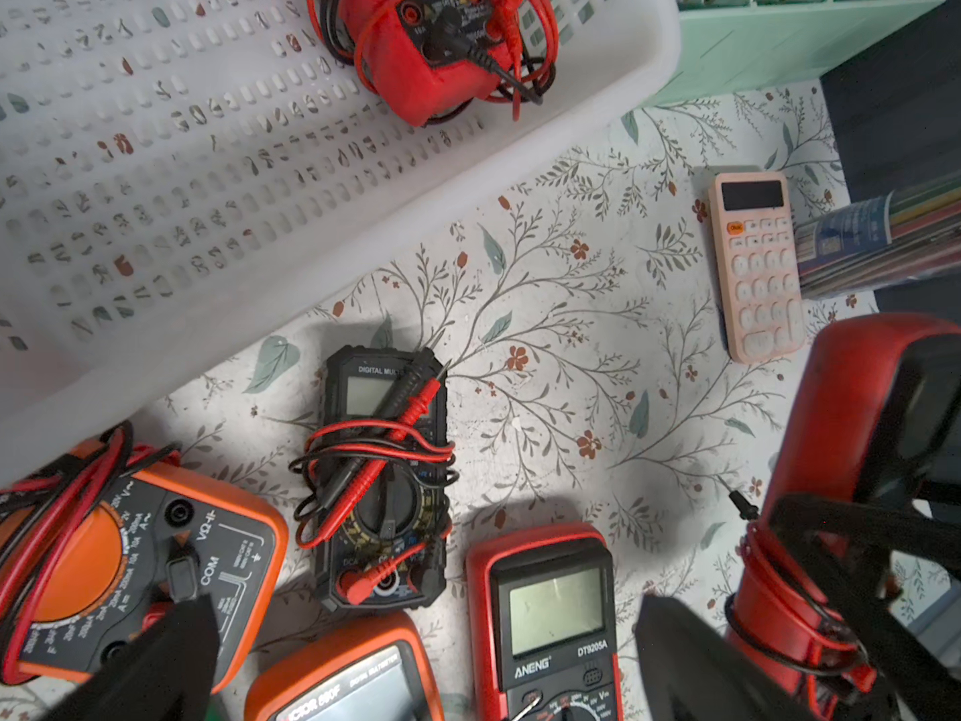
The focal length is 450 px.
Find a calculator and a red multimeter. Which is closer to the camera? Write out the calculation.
Calculator: pixel (750, 196), depth: about 35.4 cm
Red multimeter: pixel (539, 574), depth: about 24.2 cm
Compare the depths: 24.2 < 35.4
Closer: red multimeter
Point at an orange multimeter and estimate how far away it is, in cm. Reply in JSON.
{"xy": [343, 705], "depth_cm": 19.6}
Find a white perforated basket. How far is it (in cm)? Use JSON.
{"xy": [88, 163], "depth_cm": 21.1}
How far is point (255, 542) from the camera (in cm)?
19.0
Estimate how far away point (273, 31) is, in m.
0.246
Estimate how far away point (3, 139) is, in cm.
20.1
